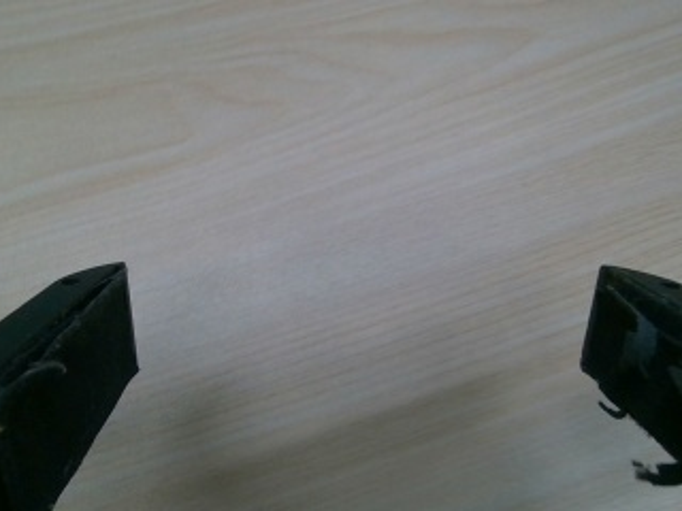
I'm trying to tell which is farther from the camera, point (216,437) or point (33,137). Answer in a sentence.

Depth comparison of point (216,437) and point (33,137): the farther is point (33,137).

Give me the range from the camera to point (538,24). Answer in a sentence.

The camera is separated from point (538,24) by 0.17 meters.

Point (56,50) and point (538,24): distance? Answer in a sentence.

Measured in 3D, the distance from point (56,50) to point (538,24) is 0.18 meters.

From the camera, how far is point (489,143)? Answer in a sentence.

Point (489,143) sits 0.15 meters from the camera.

